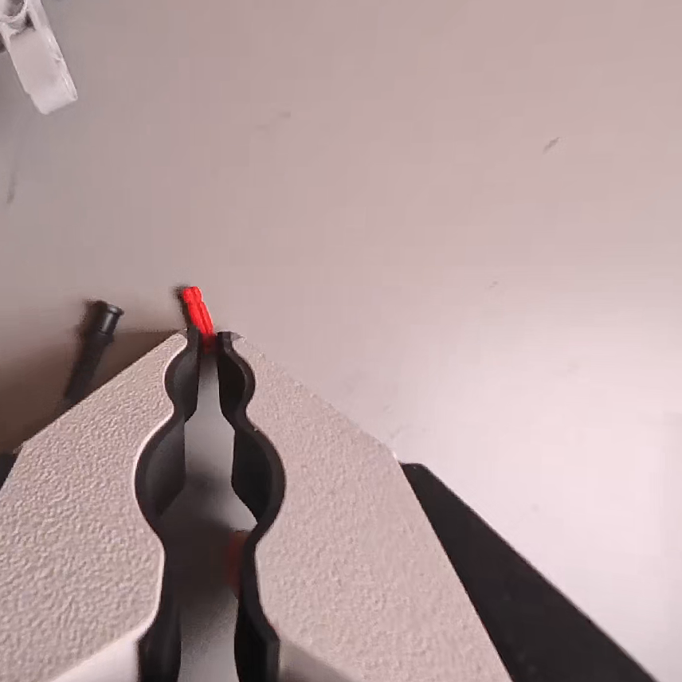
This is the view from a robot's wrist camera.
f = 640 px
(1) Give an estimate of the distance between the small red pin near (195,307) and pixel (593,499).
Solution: roughly 10.7 centimetres
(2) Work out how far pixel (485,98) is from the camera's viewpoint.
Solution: roughly 17.1 centimetres
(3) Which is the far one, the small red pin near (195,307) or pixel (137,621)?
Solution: the small red pin near (195,307)
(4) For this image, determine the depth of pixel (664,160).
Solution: roughly 17.8 centimetres
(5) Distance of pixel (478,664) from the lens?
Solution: roughly 6.8 centimetres
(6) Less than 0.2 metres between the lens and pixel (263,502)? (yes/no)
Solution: yes
